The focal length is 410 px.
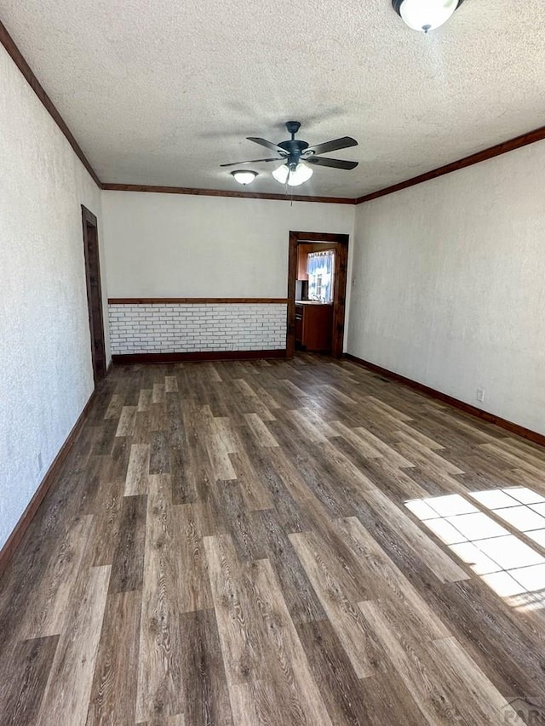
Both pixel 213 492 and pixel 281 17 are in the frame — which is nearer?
pixel 281 17

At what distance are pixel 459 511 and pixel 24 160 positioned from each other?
11.3ft

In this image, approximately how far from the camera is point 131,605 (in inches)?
70.6

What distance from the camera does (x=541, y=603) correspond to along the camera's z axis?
1.85m

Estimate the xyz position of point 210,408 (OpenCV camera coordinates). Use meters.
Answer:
(-0.67, 0.50, 4.42)

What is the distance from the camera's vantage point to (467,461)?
10.8 ft

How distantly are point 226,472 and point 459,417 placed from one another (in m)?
2.66

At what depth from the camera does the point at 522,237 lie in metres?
3.75

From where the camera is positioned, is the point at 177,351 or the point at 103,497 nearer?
the point at 103,497

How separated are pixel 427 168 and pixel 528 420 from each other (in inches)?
120

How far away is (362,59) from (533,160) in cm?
211

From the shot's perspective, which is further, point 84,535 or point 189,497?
point 189,497

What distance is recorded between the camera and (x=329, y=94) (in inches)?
115

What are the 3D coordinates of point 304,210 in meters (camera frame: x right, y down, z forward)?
(0.53, -2.54, 6.80)

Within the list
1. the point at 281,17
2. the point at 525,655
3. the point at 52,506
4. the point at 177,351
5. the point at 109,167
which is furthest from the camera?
the point at 177,351

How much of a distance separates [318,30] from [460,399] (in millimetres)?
3757

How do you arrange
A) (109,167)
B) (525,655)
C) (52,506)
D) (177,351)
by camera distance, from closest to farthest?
(525,655) → (52,506) → (109,167) → (177,351)

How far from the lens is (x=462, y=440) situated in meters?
3.70

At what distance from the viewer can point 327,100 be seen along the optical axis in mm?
3014

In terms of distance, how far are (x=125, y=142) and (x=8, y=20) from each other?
2.00 meters

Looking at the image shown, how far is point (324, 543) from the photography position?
225cm

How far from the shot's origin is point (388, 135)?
148 inches

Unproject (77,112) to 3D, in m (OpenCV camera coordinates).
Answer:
(-1.57, -2.02, 3.29)
